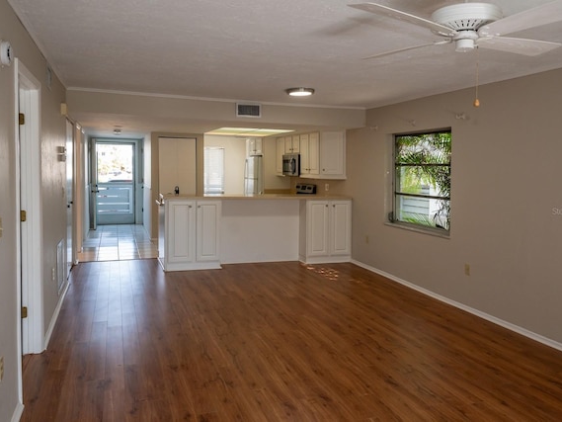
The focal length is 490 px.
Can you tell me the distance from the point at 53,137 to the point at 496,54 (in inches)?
147

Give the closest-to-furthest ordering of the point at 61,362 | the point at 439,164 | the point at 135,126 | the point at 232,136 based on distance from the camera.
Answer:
1. the point at 61,362
2. the point at 439,164
3. the point at 135,126
4. the point at 232,136

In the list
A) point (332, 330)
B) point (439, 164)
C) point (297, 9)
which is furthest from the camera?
point (439, 164)

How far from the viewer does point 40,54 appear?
12.1ft

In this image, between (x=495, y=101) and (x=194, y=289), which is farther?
(x=194, y=289)

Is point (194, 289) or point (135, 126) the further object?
point (135, 126)

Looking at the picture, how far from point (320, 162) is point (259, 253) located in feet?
5.63

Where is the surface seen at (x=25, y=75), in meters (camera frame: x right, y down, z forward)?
(-1.56, -0.83, 2.99)

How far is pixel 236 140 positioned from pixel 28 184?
24.4ft

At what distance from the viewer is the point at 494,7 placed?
2239 millimetres

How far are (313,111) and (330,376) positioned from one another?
414 cm

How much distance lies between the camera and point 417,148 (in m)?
6.08

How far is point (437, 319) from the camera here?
15.4 ft

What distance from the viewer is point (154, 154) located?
9.23 m

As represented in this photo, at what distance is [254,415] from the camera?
280cm

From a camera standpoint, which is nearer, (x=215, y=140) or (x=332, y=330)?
(x=332, y=330)

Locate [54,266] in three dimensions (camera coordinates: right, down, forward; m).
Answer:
(-2.03, 0.50, 4.40)

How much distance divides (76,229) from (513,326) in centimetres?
587

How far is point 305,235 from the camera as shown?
23.8 ft

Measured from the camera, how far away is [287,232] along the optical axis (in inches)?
294

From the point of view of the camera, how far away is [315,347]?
12.8 ft

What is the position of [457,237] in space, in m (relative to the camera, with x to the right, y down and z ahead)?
(1.84, 0.28, 5.17)

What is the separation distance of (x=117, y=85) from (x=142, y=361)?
122 inches
